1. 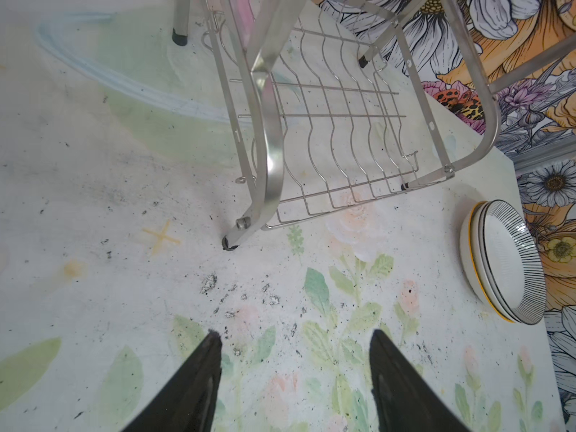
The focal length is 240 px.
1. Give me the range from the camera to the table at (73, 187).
207 millimetres
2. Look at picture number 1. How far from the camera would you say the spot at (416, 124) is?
471 millimetres
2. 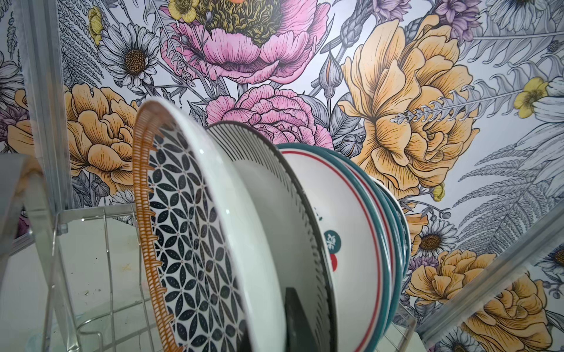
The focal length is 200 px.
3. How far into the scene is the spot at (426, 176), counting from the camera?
478 millimetres
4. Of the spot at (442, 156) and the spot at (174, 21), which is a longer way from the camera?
The spot at (442, 156)
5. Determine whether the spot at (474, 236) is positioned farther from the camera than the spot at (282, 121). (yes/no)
Yes
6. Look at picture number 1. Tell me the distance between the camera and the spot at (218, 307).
236 millimetres
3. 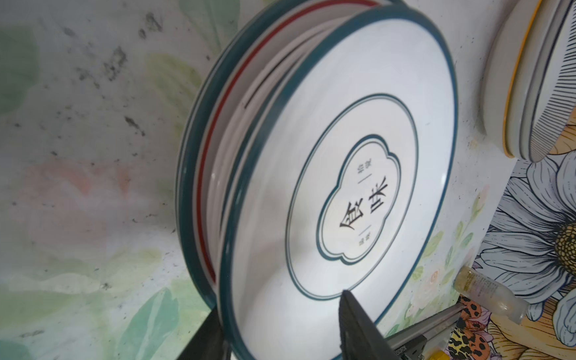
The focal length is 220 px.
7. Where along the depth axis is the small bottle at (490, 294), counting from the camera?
395 millimetres
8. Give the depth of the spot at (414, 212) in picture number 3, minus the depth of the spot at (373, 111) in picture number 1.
-241 millimetres
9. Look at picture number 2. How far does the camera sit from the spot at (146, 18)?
388 millimetres
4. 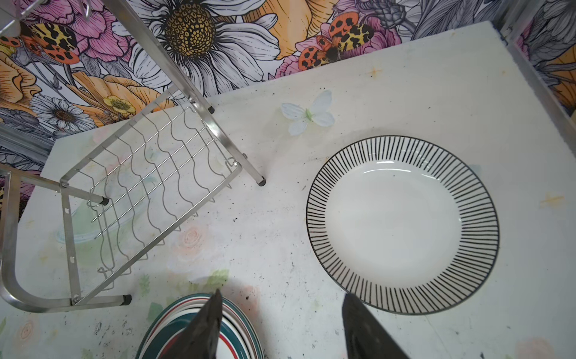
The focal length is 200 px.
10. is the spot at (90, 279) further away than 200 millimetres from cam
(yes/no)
Yes
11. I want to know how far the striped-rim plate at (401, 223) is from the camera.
263 millimetres
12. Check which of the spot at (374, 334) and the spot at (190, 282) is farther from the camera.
The spot at (190, 282)
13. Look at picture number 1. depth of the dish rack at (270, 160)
128 millimetres
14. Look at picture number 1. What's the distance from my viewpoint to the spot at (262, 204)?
144 millimetres
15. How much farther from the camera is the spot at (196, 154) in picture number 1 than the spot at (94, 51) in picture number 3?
176 millimetres
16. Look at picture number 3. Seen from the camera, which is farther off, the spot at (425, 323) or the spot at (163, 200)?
The spot at (425, 323)
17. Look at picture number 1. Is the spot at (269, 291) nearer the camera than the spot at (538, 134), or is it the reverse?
The spot at (269, 291)
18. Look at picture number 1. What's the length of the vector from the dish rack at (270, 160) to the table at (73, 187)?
186 millimetres
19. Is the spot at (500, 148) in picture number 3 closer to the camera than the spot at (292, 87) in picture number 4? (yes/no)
Yes
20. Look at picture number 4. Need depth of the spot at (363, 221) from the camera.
278 millimetres
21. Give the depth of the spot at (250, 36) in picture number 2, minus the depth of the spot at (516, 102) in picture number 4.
92 millimetres
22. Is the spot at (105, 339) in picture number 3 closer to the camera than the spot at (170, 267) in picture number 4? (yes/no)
Yes
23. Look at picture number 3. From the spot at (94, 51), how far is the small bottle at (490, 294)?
582 millimetres
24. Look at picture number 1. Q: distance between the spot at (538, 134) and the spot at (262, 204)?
833 millimetres
